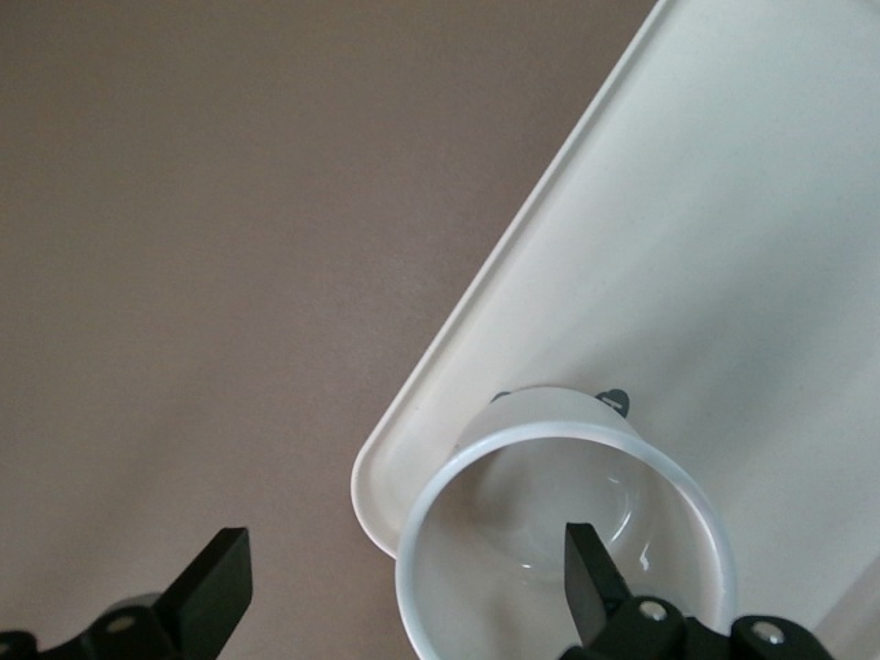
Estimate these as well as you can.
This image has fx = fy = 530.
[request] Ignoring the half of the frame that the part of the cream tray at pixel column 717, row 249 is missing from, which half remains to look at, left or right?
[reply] Right.
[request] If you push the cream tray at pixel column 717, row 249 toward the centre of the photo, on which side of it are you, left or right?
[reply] Right.
